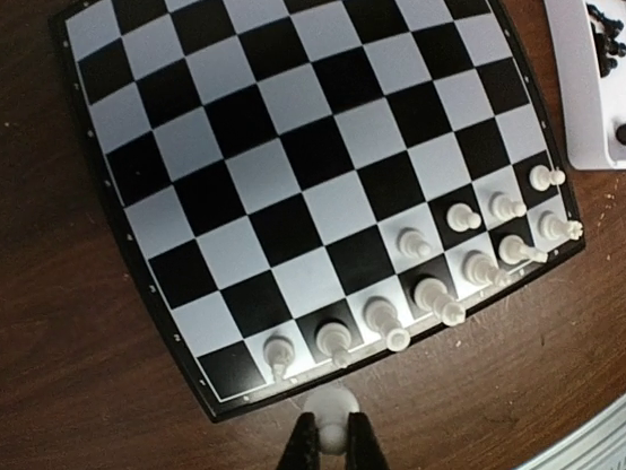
Question: From where this photo was taken, how far away is the spot at pixel column 286, row 243? In inches, please. Leave out the unit.
Answer: 8.1

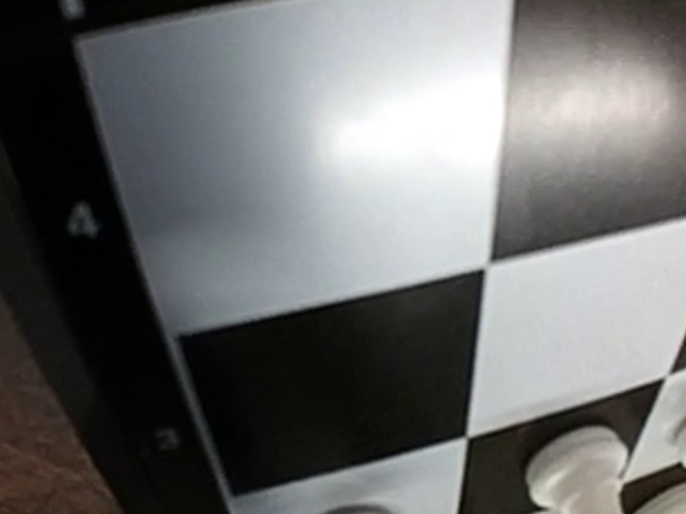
Question: From where this photo was taken, how far away is the spot at pixel column 369, row 407? In inches, please. Leave out the unit.
Answer: 3.4

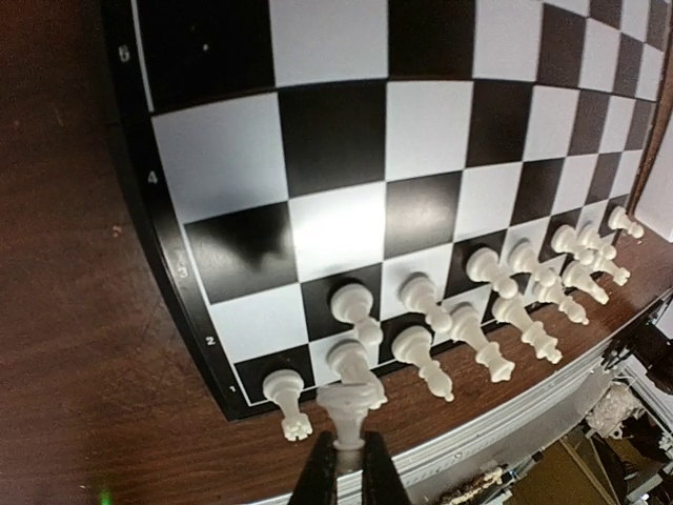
Question: From where this photo was taken, how far away is the spot at pixel column 171, row 412? In inches, please. Leave out the unit.
Answer: 6.2

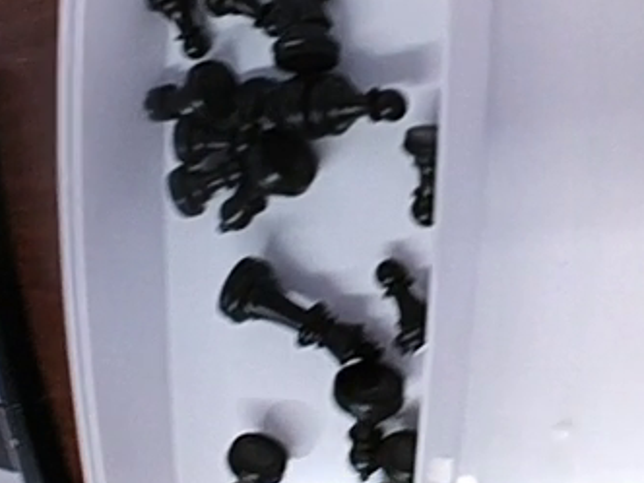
Question: From where this photo was taken, how far away is the spot at pixel column 74, row 371? In inches, please. Leave out the unit.
Answer: 7.3

